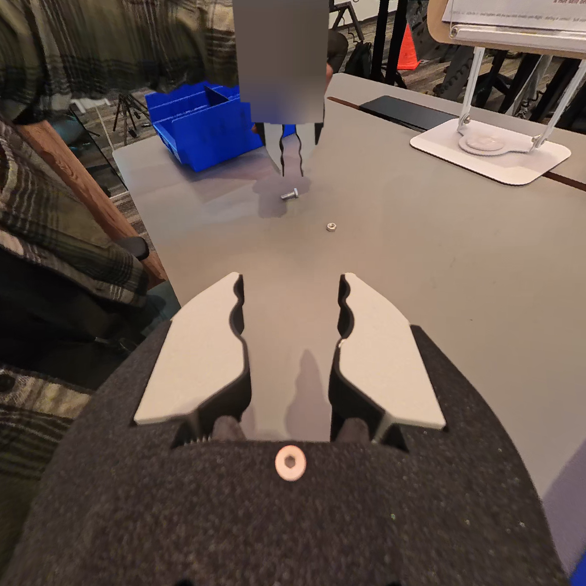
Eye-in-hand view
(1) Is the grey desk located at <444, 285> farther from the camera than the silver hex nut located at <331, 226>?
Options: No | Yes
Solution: No
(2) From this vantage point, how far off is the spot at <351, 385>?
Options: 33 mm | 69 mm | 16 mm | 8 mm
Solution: 69 mm
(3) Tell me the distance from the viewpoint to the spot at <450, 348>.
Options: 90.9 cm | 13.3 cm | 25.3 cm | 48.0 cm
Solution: 25.3 cm
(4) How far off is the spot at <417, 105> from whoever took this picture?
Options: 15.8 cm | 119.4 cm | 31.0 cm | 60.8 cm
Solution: 60.8 cm
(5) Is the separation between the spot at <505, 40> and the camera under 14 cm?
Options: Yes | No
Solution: No
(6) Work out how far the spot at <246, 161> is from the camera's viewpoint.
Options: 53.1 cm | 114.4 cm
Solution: 53.1 cm
